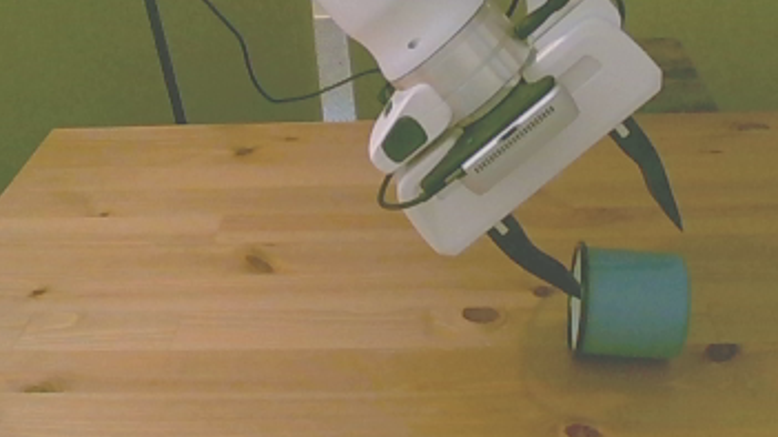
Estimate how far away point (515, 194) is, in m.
0.60
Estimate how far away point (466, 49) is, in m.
0.54
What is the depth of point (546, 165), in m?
0.60
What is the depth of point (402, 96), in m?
0.58
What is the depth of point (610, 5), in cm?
57.5
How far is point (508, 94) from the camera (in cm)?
57.1
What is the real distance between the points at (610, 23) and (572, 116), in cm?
6.6
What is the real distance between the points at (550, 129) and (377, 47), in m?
0.13
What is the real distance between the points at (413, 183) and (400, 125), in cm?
4.6
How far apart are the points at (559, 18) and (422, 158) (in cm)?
13.0
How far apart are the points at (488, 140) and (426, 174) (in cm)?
4.8
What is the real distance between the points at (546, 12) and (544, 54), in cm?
2.9
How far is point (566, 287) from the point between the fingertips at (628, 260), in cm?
5.1
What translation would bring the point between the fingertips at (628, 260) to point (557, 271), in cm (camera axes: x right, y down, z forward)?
-5.4, 0.7, -1.1
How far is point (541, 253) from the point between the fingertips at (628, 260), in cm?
6.8
